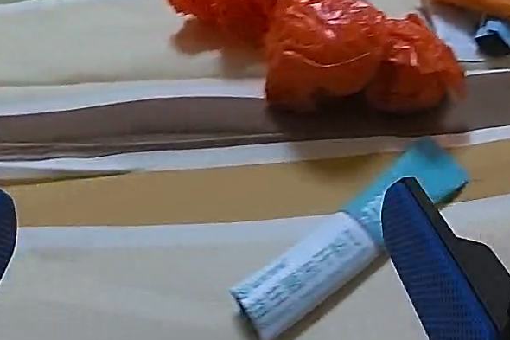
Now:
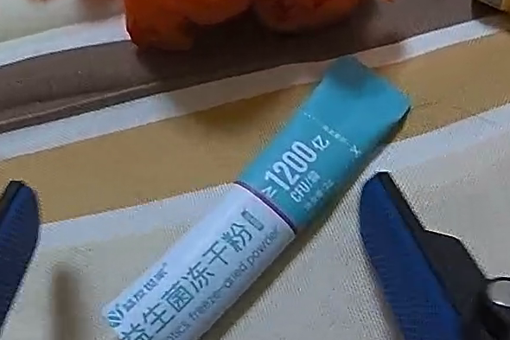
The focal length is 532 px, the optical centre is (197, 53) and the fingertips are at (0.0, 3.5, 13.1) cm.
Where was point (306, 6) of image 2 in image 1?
[405, 94]
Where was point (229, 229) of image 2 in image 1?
[334, 241]
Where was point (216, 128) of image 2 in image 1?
[324, 173]
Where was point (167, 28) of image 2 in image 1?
[302, 94]
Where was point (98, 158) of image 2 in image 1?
[230, 182]
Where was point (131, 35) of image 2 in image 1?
[267, 95]
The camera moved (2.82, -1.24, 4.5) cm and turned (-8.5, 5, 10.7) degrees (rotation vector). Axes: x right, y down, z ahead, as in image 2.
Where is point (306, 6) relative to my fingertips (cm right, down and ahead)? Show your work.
Match in image 1: (405, 94)
Lens distortion: too large to triangulate
Depth: about 14.2 cm
Right of the camera = (x - centre x) * depth / focal length = (306 - 197) * 14.2 / 532 = 2.9 cm
Down from the camera = (y - centre y) * depth / focal length = (6 - 53) * 14.2 / 532 = -1.3 cm
From the fingertips = (right, down, depth) - fingertips = (2.9, -1.3, 14.2) - (0.0, 3.5, 13.1) = (2.9, -4.8, 1.1) cm
If I closed now, would that point be between the fingertips? no
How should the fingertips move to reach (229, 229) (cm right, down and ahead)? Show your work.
Match in image 1: (334, 241)
Lens distortion: noticeable, but triangulation still works here
With the camera's turn undone = (334, 241) rotated by (8.5, -5, -10.7) degrees = (305, 131)
Parallax in y = 131 - 229 = -98 px
Pixels from centre = 131 - 53 = 78 px
Depth = (focal length * move down - pixels from centre * move ahead) / parallax = (532 * (-1.24) - 78 * 4.5) / (-98) = (-659.68 - 351) / (-98) = -1010.68 / (-98) = 10.3 cm
Right of the camera: about 0.6 cm
Down from the camera: about 3.6 cm
From the fingertips = (right, down, depth) - fingertips = (0.6, 3.6, 10.3) - (0.0, 3.5, 13.1) = (0.6, 0.1, -2.8) cm
If I closed now, would that point be between the fingertips? maybe
